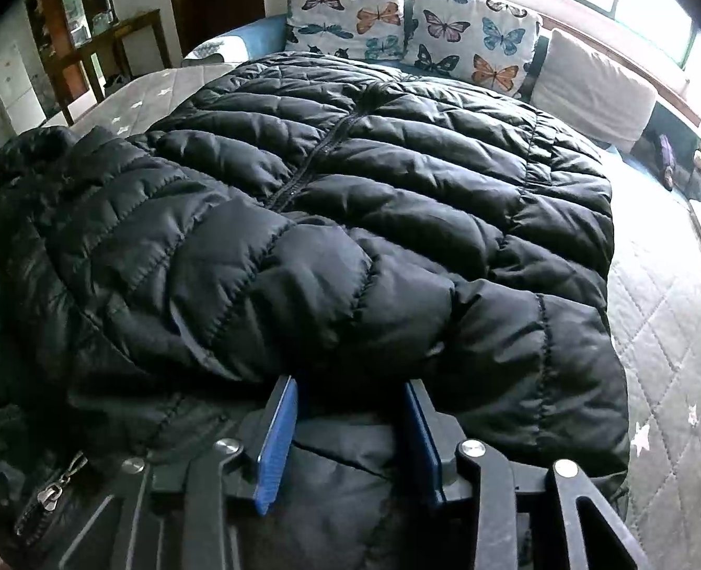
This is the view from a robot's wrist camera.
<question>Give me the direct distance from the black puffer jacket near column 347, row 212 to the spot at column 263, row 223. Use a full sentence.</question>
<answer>Between the black puffer jacket near column 347, row 212 and the spot at column 263, row 223, the distance is 0.057 m.</answer>
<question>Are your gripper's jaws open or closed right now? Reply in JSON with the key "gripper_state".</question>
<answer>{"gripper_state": "open"}</answer>
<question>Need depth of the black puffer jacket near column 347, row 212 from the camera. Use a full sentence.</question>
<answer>The estimated depth of the black puffer jacket near column 347, row 212 from the camera is 0.184 m.</answer>
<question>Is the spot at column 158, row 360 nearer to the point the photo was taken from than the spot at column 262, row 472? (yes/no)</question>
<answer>no</answer>
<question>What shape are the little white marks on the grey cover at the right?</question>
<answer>They are shaped like stars.</answer>
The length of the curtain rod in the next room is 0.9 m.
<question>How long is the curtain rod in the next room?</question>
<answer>It is 0.9 m long.</answer>
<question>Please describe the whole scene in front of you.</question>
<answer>A black quilted puffer jacket is spread out over a grey cover with white stars, with your open gripper above its near part. Behind it are cushions, some printed with colourful winged insects and one plain and pale, and daylight comes in from the upper right.</answer>
